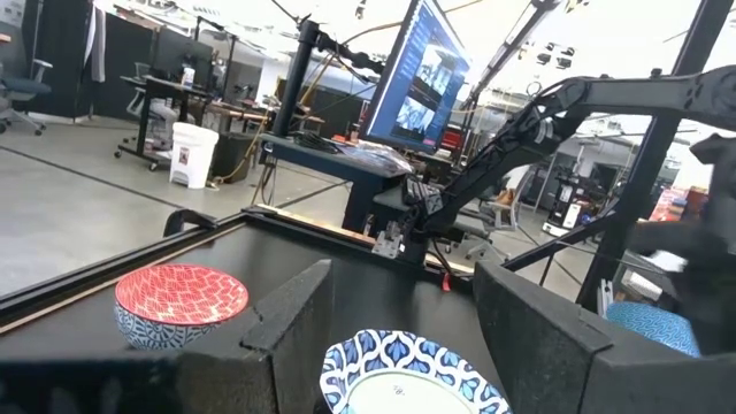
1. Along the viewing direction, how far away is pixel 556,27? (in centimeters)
388.0 centimeters
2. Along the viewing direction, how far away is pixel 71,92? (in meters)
4.243 meters
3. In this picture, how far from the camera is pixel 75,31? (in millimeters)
4084 millimeters
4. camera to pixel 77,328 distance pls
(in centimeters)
35.4 centimeters
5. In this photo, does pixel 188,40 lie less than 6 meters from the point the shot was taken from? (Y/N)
Y
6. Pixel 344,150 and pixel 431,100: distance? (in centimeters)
36.9 centimeters
